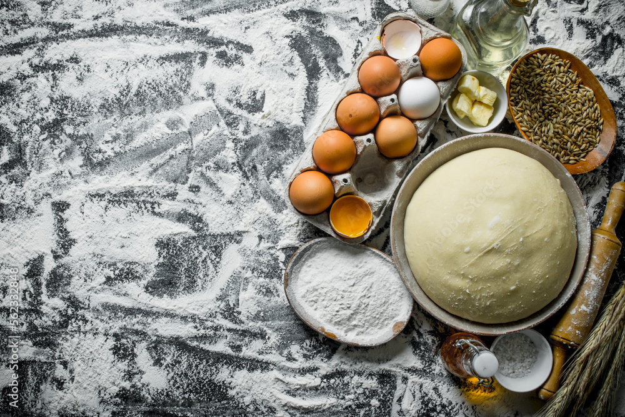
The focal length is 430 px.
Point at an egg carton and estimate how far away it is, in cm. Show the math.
Pixel: (369, 158)
Edge pixels: (331, 235), (427, 23)
Apparent span = sqrt((427 - 331)^2 + (235 - 23)^2) = 233 px
Actual span: about 25.5 cm
Distance from the camera = focal length * actual span / apparent span = 430 * 25.5 / 233 = 47.1 cm
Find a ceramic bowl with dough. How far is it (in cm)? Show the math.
Pixel: (462, 150)
Edge pixels: (434, 152), (550, 315)
Apparent span = sqrt((550 - 434)^2 + (315 - 152)^2) = 200 px
Actual span: about 21.0 cm
Distance from the camera = focal length * actual span / apparent span = 430 * 21.0 / 200 = 45.1 cm
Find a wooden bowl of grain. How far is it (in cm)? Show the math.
Pixel: (562, 122)
Edge pixels: (519, 60), (602, 162)
Apparent span = sqrt((602 - 519)^2 + (162 - 60)^2) = 132 px
Actual span: about 14.9 cm
Distance from the camera = focal length * actual span / apparent span = 430 * 14.9 / 132 = 48.5 cm
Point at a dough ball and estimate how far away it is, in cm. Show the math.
Pixel: (491, 236)
Edge pixels: (455, 158), (527, 316)
Apparent span = sqrt((527 - 455)^2 + (316 - 158)^2) = 174 px
Actual span: about 16.9 cm
Distance from the camera = focal length * actual span / apparent span = 430 * 16.9 / 174 = 41.8 cm
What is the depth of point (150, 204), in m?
0.51
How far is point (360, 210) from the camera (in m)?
0.48
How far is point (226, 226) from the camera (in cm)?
50.8
